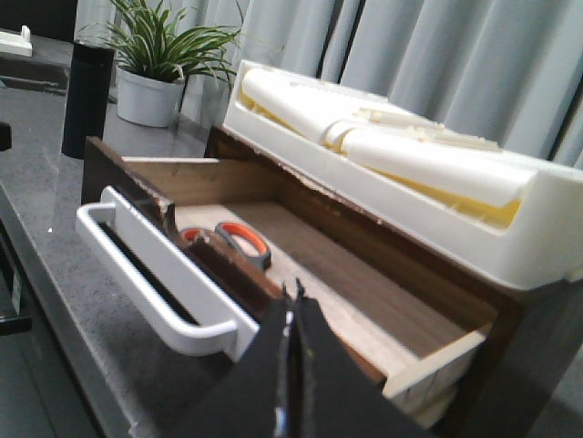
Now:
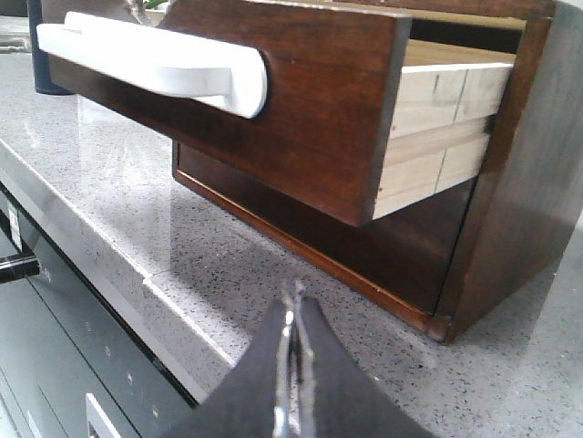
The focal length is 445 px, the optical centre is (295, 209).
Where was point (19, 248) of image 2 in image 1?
[17, 312]
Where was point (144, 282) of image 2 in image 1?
[130, 431]
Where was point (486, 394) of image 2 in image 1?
out of view
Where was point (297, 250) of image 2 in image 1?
hidden
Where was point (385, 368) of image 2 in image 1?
out of view
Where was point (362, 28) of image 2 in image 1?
hidden
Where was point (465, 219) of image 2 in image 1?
out of view
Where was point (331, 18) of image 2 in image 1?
hidden
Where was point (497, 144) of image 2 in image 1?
[463, 400]
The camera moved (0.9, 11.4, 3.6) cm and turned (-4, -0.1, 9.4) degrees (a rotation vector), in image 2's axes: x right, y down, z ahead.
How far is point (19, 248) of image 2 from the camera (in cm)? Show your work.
Match in image 1: (17, 312)
Lens distortion: small
Corrected for the turn = (17, 312) rotated by (4, 0.1, -9.4) degrees = (40, 323)
Parallax in y = 323 - 248 = 75 px
Pixels from centre = 323 - 209 = 114 px
Depth = (focal length * move down - pixels from centre * move ahead) / parallax = (445 * 11.4 - 114 * 3.6) / 75 = (5073 - 410.4) / 75 = 4662.6 / 75 = 62.2 cm
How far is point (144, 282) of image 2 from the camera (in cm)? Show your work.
Match in image 1: (130, 431)
Lens distortion: small
Corrected for the turn = (130, 431) rotated by (4, 0.1, -9.4) degrees = (171, 416)
Parallax in y = 416 - 282 = 134 px
Pixels from centre = 416 - 209 = 207 px
Depth = (focal length * move down - pixels from centre * move ahead) / parallax = (445 * 11.4 - 207 * 3.6) / 134 = (5073 - 745.2) / 134 = 4327.8 / 134 = 32.3 cm
